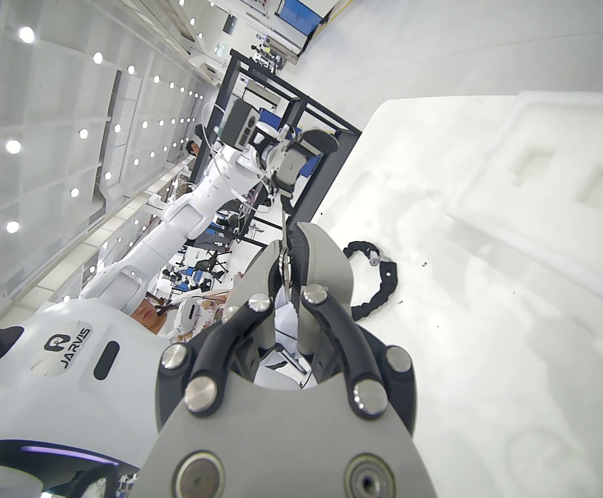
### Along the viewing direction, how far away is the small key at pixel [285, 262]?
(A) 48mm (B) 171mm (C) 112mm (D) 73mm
(C) 112mm

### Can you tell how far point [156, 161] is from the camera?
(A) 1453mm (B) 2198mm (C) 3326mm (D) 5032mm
(D) 5032mm

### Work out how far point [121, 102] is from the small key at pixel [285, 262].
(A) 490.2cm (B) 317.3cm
(A) 490.2cm

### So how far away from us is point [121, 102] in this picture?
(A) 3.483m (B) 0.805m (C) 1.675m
(A) 3.483m

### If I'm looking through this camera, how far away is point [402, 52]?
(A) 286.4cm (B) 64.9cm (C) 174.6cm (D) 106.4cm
(C) 174.6cm

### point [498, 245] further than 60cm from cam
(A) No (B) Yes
(A) No

